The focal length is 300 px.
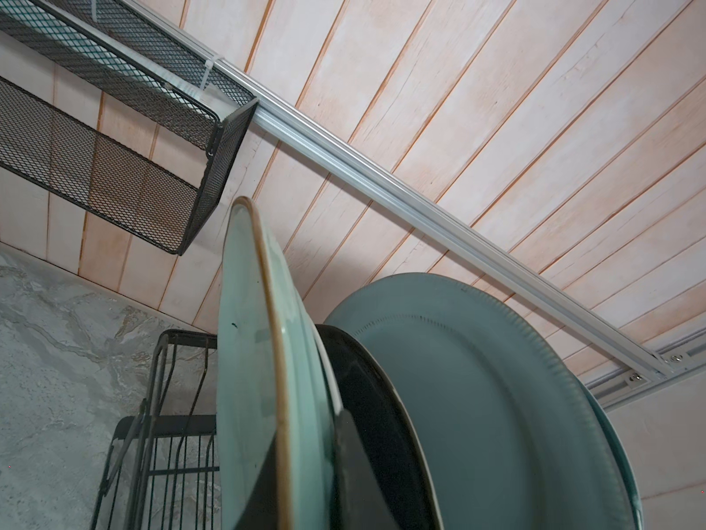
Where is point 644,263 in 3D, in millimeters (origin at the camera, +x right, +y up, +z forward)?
(411, 3, 489)

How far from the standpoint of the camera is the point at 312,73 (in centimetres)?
32.7

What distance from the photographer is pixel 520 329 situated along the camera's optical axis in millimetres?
166

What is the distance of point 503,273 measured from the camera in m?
0.442

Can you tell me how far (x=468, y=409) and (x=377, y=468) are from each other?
0.079 m

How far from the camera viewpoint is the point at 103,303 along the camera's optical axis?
0.421 m

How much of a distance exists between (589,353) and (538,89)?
17.95 inches

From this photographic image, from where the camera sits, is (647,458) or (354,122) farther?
(647,458)

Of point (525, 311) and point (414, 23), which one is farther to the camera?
point (525, 311)

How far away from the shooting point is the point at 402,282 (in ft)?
0.750

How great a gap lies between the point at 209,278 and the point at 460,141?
40.9 cm

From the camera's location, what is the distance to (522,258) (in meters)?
0.480

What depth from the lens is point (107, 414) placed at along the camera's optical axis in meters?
0.343

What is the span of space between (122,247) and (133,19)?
303mm

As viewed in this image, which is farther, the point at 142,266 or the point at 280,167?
the point at 142,266

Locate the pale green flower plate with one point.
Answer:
(249, 367)

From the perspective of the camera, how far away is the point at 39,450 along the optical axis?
0.285 meters

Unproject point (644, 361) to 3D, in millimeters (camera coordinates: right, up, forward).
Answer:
(454, -142, 542)

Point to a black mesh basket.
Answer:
[70,151]
